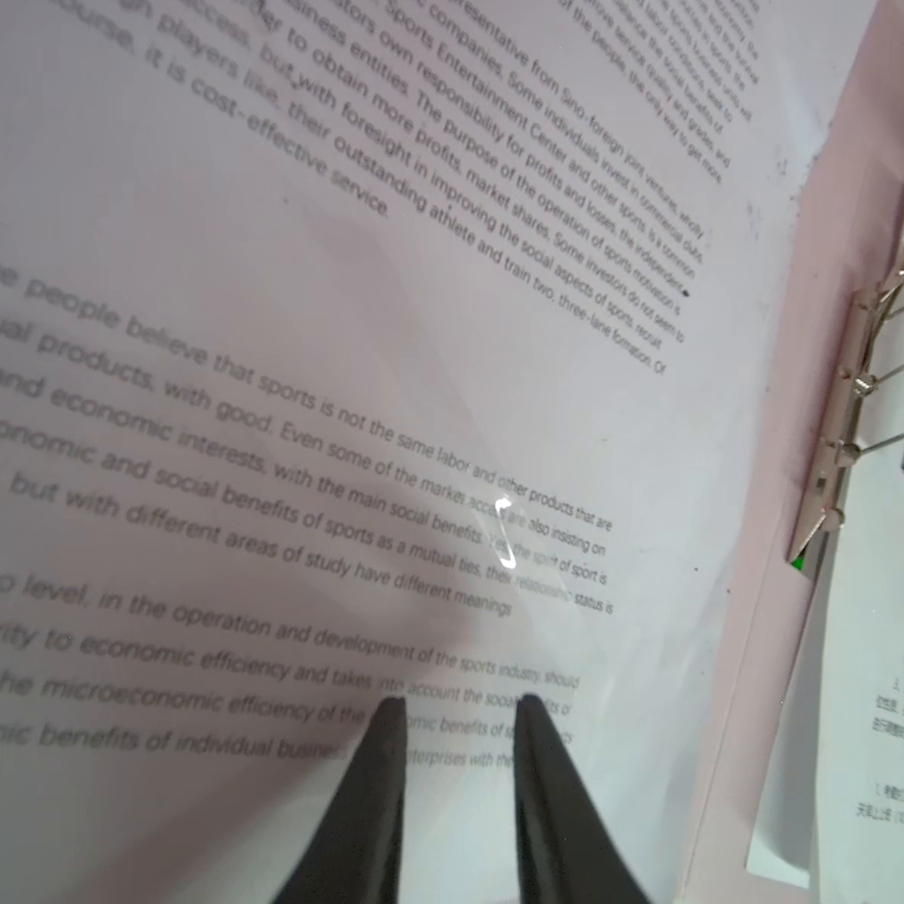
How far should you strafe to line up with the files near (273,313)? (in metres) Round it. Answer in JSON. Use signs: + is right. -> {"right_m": -0.03}
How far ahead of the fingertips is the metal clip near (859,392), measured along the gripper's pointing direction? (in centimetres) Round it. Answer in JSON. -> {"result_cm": 10}
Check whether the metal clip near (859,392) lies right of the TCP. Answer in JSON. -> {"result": true}
